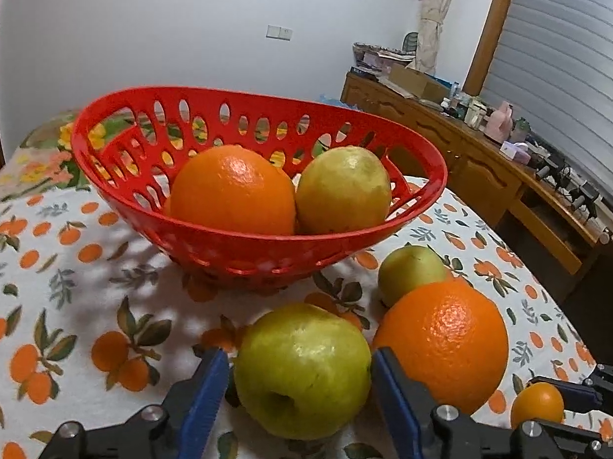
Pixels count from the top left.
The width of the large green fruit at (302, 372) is 2.3 in.
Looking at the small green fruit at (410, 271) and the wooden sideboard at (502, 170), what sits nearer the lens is the small green fruit.
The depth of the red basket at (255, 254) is 4.8 in.
